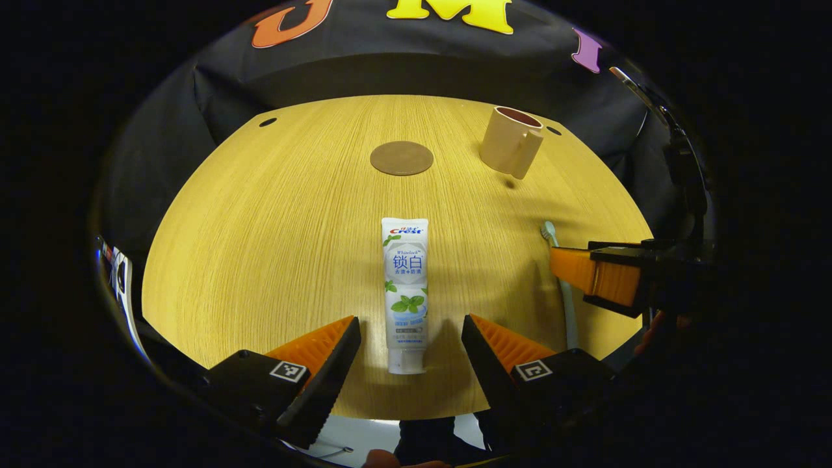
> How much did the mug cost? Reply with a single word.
Unknown
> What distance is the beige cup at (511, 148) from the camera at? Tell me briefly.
Approximately 22.0 centimetres.
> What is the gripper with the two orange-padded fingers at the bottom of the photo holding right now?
It isn't holding anything; its fingers are open with a gap between them.
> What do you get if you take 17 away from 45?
Twenty-eight (28)
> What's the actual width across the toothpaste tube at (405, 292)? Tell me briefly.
3.0 centimetres, roughly.
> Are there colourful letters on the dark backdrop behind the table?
Yes, there are several colourful letters on it.
